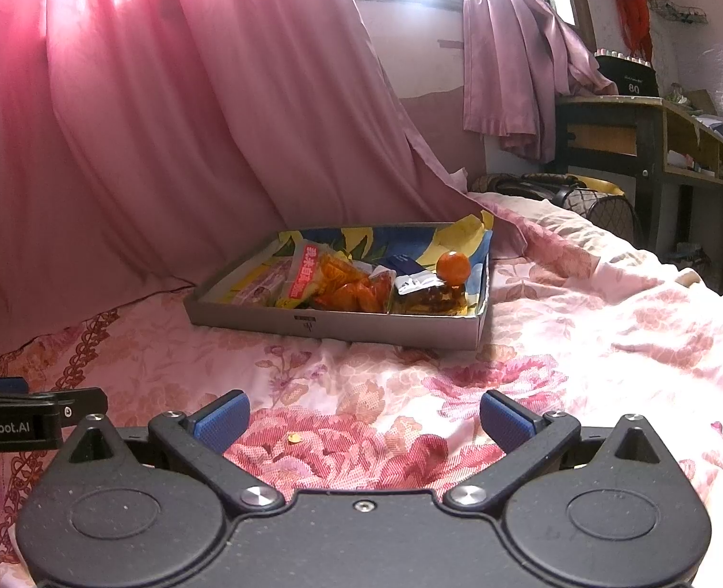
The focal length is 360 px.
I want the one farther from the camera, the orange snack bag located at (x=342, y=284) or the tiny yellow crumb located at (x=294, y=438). the orange snack bag
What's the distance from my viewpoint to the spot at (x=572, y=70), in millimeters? 602 millimetres
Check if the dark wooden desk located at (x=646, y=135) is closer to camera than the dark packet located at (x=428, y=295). no
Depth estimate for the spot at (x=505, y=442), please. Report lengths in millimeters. 104 millimetres
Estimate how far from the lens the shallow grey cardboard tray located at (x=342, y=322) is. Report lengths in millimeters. 337 millimetres
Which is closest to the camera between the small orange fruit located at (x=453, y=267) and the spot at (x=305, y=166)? the small orange fruit located at (x=453, y=267)
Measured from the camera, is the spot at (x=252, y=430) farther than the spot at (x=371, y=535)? yes
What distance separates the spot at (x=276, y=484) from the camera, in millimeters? 206 millimetres
